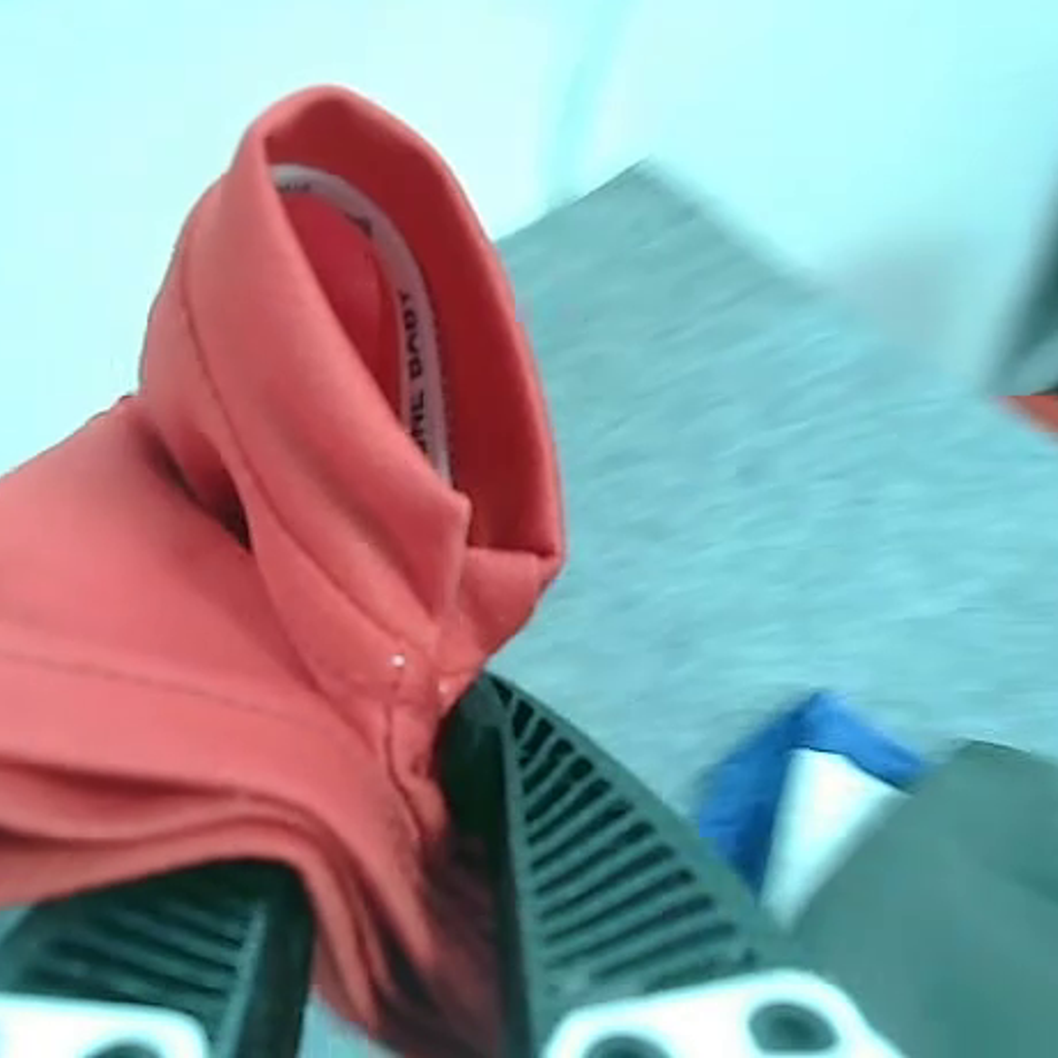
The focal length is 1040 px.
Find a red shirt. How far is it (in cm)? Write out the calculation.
Position in the image: (219, 622)
Edge pixels: (105, 884), (326, 88)
Span in pixels = √((326 − 105)² + (884 − 88)²) = 826 px
Physical span ≈ 7.3 cm
Depth = focal length × physical span / span in pixels = 1040 × 7.3 / 826 = 9.2 cm
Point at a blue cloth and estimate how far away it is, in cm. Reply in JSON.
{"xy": [826, 727], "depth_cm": 37.0}
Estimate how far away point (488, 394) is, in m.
0.128
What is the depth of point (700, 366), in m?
0.505
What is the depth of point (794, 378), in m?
0.496
